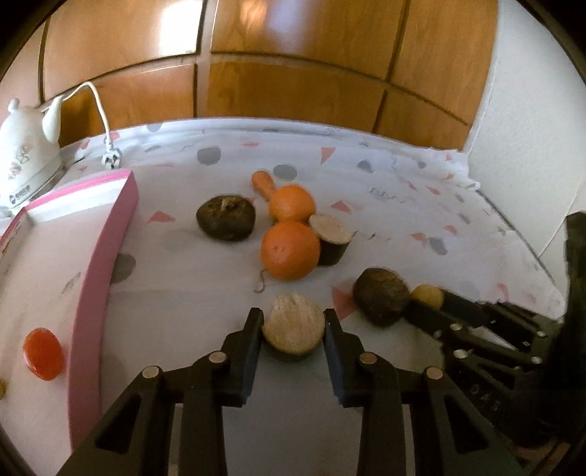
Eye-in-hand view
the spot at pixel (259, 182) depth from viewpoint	23 centimeters
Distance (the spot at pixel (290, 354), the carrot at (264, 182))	18 centimeters
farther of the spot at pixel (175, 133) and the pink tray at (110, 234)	the spot at pixel (175, 133)
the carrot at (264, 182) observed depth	22 centimeters
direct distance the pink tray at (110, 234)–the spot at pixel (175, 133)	29 centimeters
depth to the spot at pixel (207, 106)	33 centimeters
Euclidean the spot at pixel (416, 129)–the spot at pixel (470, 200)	23 centimeters
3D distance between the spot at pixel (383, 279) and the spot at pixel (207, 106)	41 centimeters
